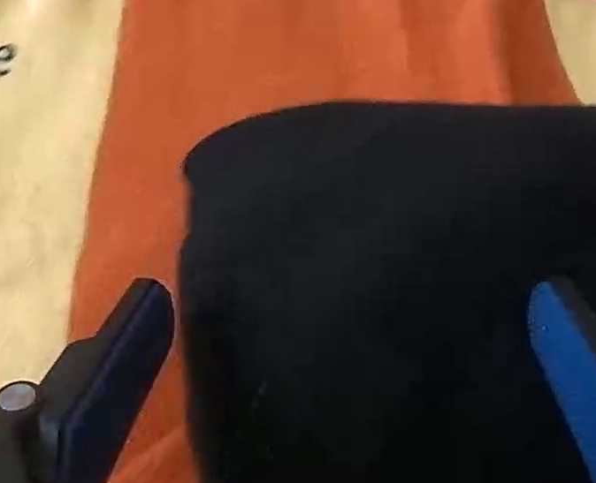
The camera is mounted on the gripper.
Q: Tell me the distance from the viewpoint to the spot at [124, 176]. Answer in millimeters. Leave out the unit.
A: 193
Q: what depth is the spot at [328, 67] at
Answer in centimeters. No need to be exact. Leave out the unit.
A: 23
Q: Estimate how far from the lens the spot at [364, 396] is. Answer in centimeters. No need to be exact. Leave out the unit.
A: 11
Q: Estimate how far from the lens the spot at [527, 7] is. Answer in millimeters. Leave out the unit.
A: 248
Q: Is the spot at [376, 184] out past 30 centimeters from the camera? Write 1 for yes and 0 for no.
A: 0
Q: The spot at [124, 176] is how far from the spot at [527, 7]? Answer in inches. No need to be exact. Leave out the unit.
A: 9
